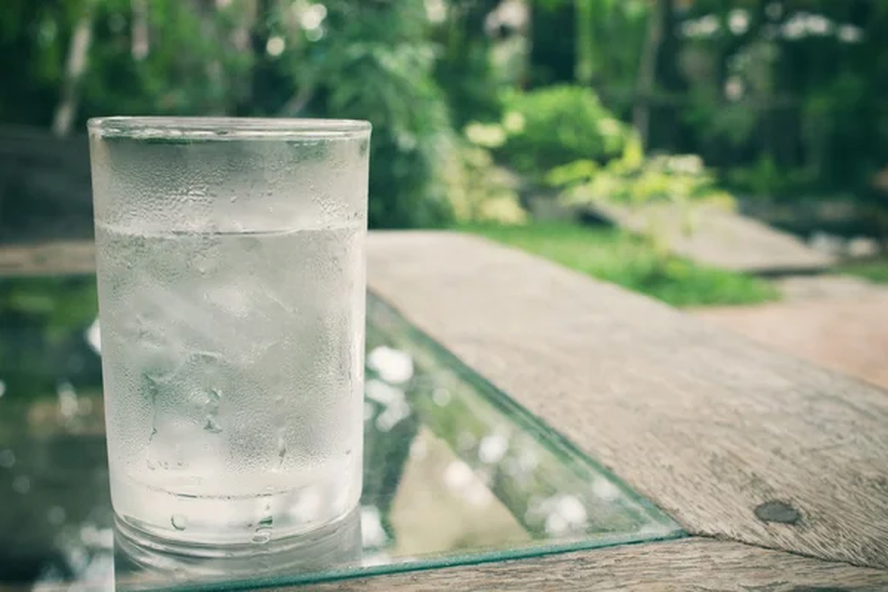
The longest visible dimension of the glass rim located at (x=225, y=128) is 0.074 m.
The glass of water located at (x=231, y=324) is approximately 0.069 m in width.
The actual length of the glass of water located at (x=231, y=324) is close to 0.115 m.
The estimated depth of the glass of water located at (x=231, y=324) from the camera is 0.391 m.
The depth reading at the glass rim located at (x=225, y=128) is 0.385 m.
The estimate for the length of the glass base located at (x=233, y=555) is 0.064 m.
